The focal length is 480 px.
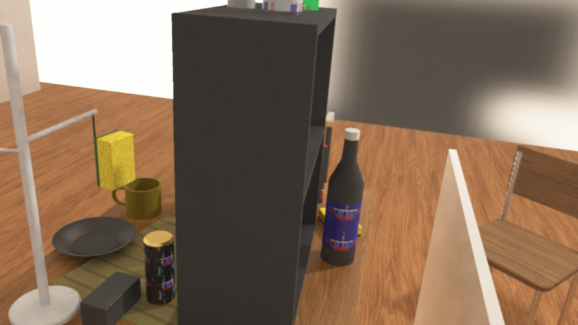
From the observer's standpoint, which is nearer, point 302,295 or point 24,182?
point 24,182

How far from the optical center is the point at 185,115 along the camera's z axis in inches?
27.35

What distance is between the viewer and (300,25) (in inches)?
24.62

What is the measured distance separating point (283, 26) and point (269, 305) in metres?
0.447

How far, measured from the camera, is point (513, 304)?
248.6cm

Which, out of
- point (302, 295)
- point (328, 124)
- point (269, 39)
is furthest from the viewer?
point (328, 124)

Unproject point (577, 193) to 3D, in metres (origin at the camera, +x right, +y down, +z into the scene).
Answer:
(1.243, 0.132, 2.062)

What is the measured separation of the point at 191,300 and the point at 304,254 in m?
0.315

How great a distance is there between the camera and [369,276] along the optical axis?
2626 millimetres

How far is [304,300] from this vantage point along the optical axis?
92.8 centimetres

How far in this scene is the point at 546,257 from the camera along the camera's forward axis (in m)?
2.048

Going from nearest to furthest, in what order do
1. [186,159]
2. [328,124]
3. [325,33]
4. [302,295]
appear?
[186,159]
[302,295]
[325,33]
[328,124]

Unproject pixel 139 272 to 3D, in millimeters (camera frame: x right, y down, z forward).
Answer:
(-305, 225, 976)

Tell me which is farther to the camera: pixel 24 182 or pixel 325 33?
pixel 325 33

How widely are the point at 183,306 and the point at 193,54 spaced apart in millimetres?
430

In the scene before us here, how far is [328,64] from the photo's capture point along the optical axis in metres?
1.038

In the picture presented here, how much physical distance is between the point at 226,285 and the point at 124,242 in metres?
0.367

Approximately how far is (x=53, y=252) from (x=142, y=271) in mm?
210

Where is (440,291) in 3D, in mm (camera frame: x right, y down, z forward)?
(356, 303, 1120)

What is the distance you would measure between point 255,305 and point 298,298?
0.137 meters

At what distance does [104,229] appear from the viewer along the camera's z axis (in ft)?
3.651

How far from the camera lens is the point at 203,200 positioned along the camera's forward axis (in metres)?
0.740
